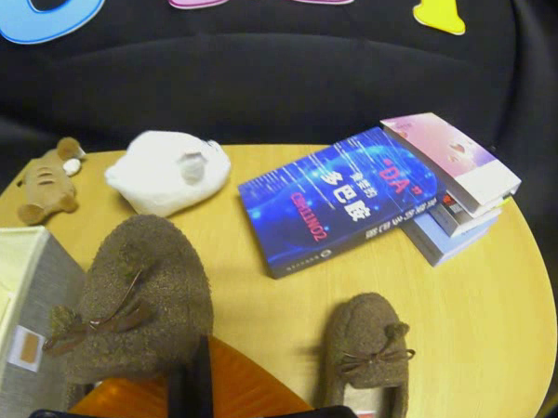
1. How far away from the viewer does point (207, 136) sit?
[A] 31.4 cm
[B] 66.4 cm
[B]
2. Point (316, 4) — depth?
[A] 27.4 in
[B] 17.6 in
[B]
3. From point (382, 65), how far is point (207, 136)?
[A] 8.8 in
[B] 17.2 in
[B]
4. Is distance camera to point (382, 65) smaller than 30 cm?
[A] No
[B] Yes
[A]
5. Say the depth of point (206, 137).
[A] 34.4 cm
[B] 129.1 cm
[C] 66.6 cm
[C]
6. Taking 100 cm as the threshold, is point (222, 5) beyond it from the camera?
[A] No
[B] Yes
[A]
